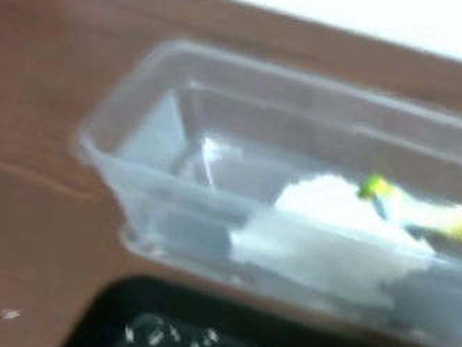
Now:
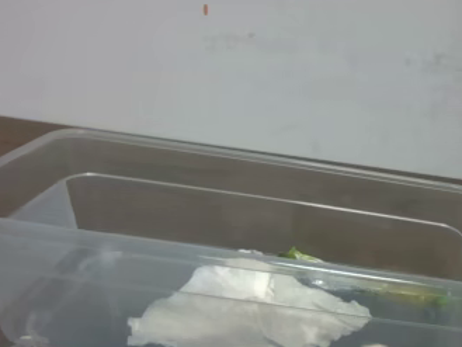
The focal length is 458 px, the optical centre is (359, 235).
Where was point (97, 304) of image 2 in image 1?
[206, 227]
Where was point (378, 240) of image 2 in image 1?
[456, 180]
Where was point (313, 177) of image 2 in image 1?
[403, 116]
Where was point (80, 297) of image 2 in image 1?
[193, 220]
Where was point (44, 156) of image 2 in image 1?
[155, 72]
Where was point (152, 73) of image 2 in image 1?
out of view
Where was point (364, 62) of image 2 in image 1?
out of view
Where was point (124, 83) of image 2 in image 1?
out of view
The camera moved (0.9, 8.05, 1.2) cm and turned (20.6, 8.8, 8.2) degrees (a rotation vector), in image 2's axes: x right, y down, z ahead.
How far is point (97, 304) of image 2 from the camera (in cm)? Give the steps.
In image 1: (206, 227)
Lens distortion: small
With the camera's turn undone = (206, 227) rotated by (-20.6, -8.8, -8.2) degrees = (121, 435)
Shift in y = 435 - 304 = 131 px
Pixels from centre = 435 - 235 = 200 px
Depth = (focal length * move down - pixels from centre * move ahead) / shift = (458 * 8.05 - 200 * 1.2) / 131 = (3686.9 - 240) / 131 = 3446.9 / 131 = 26.3 cm
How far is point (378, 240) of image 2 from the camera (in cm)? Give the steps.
In image 1: (456, 180)
Lens distortion: small
With the camera's turn undone = (456, 180) rotated by (-20.6, -8.8, -8.2) degrees = (388, 338)
Shift in y = 338 - 240 = 98 px
Pixels from centre = 338 - 235 = 103 px
Depth = (focal length * move down - pixels from centre * move ahead) / shift = (458 * 8.05 - 103 * 1.2) / 98 = (3686.9 - 123.6) / 98 = 3563.3 / 98 = 36.4 cm
